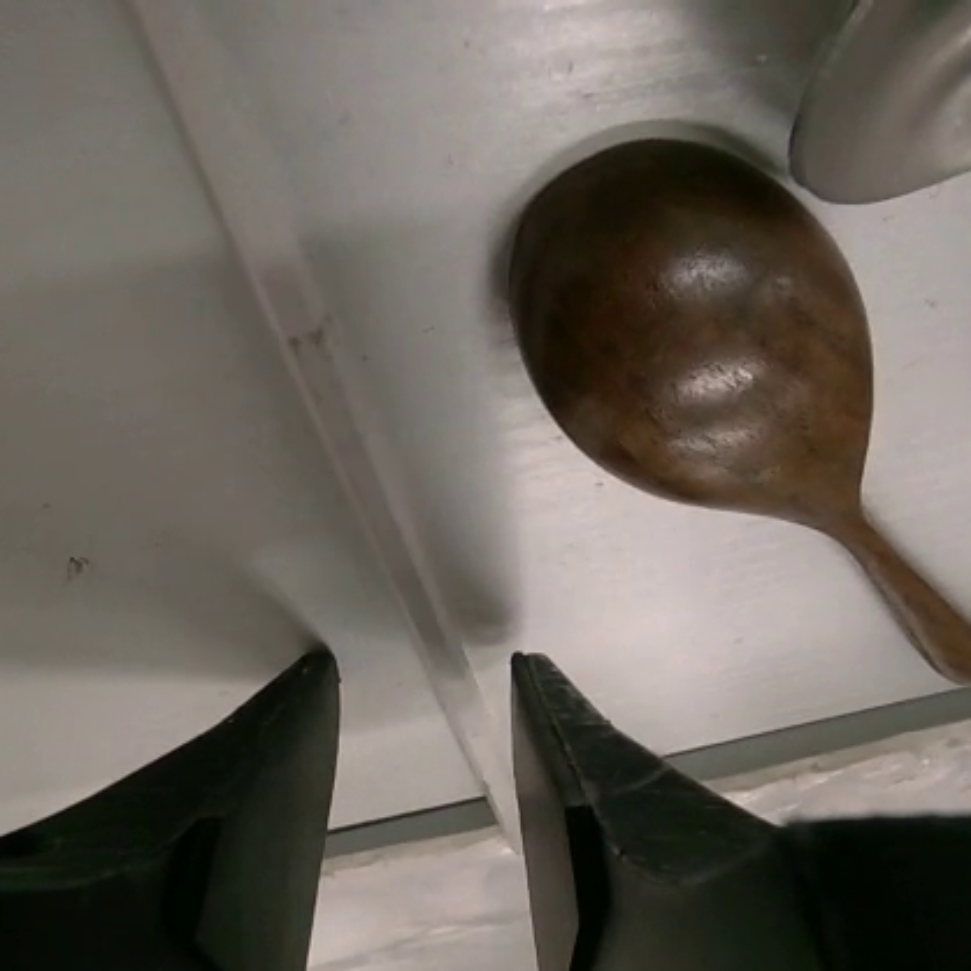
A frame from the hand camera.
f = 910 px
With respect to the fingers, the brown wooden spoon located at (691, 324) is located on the right.
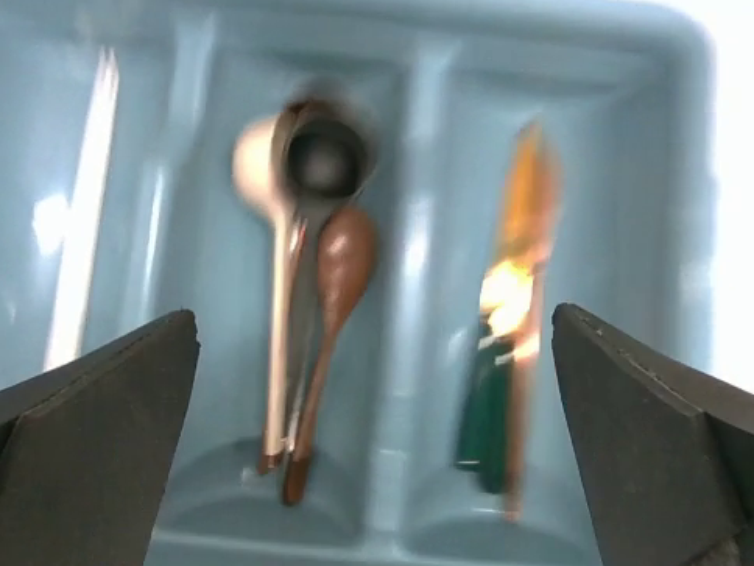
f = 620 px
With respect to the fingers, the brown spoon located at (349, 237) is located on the left.
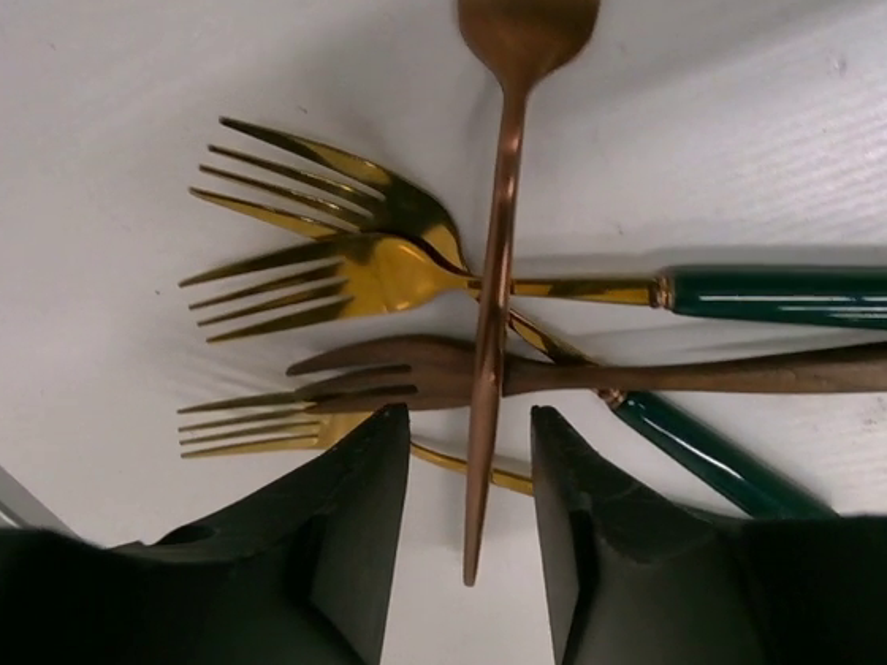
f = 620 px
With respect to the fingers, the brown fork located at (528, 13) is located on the right.
